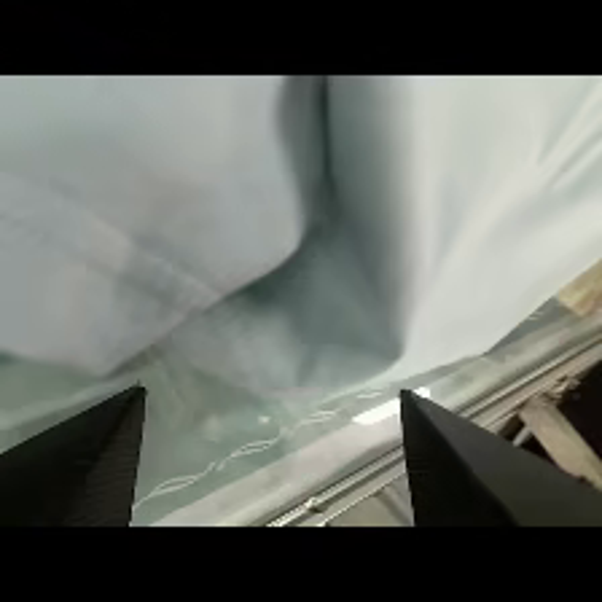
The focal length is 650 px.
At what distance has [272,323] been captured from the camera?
21.0 centimetres

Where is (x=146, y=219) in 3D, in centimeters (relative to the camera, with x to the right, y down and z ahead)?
(-3.1, -2.1, 14.7)

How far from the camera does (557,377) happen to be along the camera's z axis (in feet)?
1.63

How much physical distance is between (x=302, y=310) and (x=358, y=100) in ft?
0.25

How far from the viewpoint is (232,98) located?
14.0 centimetres

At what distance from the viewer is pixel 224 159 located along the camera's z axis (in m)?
0.15

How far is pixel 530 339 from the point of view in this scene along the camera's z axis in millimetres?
427

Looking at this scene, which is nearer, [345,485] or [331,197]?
[331,197]

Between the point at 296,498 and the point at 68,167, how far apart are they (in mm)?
244

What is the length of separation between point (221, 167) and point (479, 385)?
313 mm

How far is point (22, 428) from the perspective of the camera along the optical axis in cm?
16.6

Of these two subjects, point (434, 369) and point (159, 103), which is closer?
point (159, 103)

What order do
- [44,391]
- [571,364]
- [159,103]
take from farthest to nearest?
[571,364], [44,391], [159,103]

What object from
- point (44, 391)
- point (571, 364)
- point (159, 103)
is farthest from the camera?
point (571, 364)

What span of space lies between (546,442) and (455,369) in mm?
152

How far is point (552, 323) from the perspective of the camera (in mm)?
435

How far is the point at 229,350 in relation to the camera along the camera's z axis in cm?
20.4

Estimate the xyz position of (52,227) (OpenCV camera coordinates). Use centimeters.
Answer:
(-4.7, -1.7, 13.3)

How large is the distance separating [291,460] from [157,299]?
149 millimetres

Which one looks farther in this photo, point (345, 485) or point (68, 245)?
point (345, 485)

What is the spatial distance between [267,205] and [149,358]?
5.4 cm

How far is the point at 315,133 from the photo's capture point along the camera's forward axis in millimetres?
165

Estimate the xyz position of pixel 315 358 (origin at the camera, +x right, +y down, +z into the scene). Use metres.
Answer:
(0.013, 0.018, 0.244)
